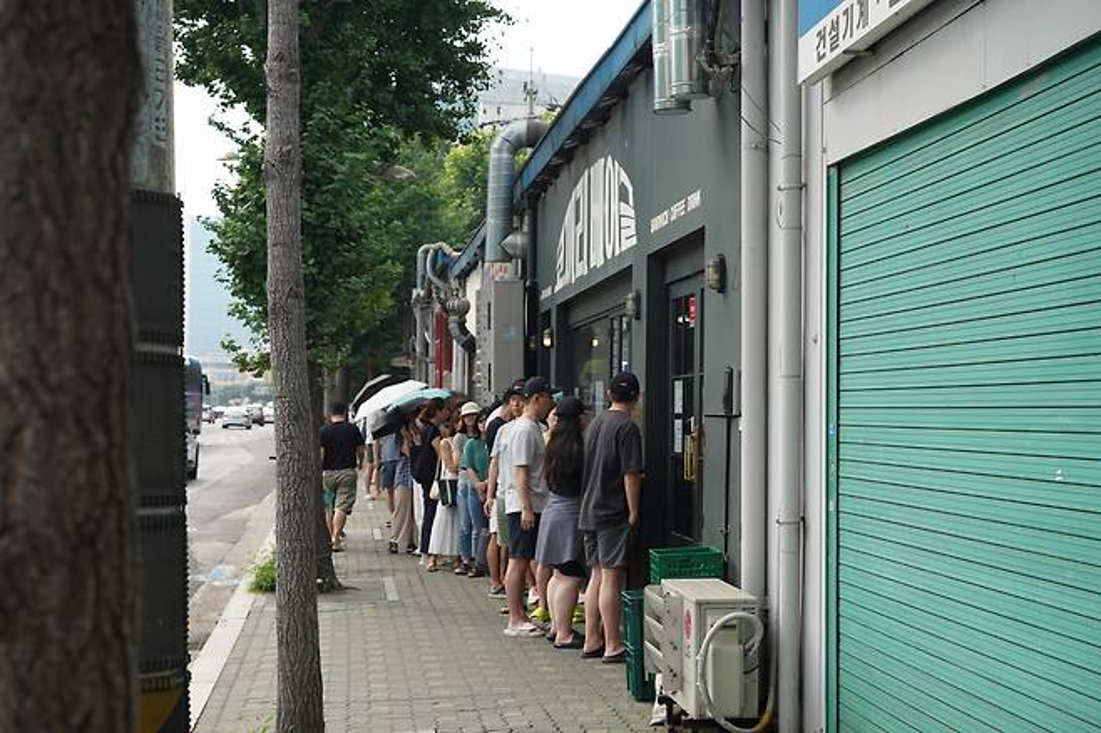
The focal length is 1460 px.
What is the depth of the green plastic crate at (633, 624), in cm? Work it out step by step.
Edge pixels: (632, 589), (632, 652)
Real span ≈ 39.3 cm
Apparent span = 652 - 589 = 63 px
Depth = focal length · real span / apparent span = 1460 · 39.3 / 63 = 910.8 cm
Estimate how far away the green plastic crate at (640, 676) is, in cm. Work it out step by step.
Edge pixels: (637, 644), (642, 702)
Real span ≈ 36.4 cm
Apparent span = √((642 - 637)² + (702 - 644)²) = 58 px
Depth = focal length · real span / apparent span = 1460 · 36.4 / 58 = 916.3 cm
